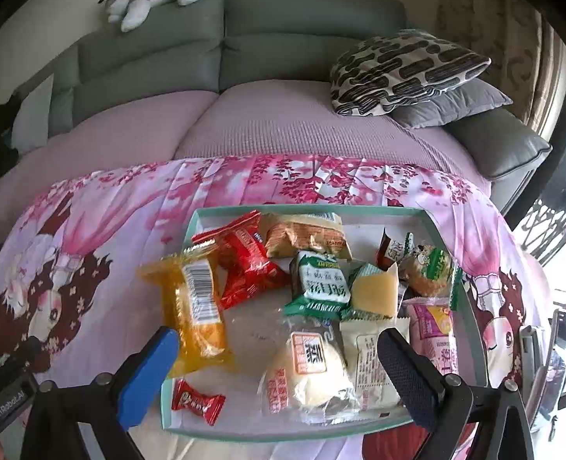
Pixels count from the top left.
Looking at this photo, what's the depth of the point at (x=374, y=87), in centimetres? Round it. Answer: ~45 centimetres
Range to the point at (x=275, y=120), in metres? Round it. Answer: ~0.48 metres
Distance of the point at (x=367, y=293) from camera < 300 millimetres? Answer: yes
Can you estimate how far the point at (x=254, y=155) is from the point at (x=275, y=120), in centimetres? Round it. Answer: ~15 centimetres
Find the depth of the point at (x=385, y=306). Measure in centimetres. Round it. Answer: ~17 centimetres
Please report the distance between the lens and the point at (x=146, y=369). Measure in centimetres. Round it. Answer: ~7 centimetres
